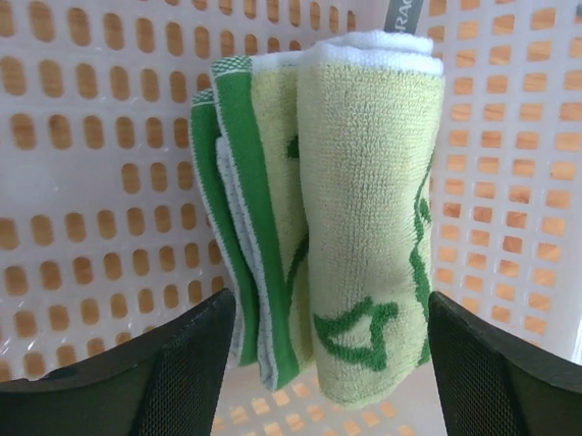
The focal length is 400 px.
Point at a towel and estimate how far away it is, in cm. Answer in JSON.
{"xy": [370, 89], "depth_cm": 12.4}
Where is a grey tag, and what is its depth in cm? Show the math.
Position in the image: (400, 19)
Edges: (387, 15), (417, 17)
Apparent span = sqrt((417 - 387)**2 + (17 - 15)**2) = 30 px
Real span ~ 1.1 cm
Depth = focal length * real span / apparent span = 400 * 1.1 / 30 = 14.7 cm
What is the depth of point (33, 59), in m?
0.122
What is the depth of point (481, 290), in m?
0.177
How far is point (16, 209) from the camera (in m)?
0.128
